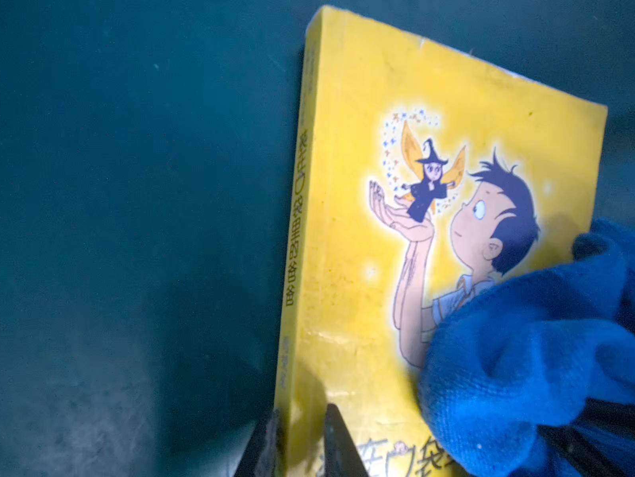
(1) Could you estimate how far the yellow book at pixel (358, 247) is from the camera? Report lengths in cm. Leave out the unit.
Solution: 9.5
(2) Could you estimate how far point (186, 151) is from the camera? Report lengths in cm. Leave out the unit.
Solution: 8.8
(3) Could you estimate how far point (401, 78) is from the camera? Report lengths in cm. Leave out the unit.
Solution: 10.0
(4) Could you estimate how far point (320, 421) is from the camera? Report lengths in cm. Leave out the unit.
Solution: 8.4
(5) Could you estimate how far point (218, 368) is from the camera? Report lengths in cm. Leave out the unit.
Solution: 9.0
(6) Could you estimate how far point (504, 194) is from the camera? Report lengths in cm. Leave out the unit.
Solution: 12.3
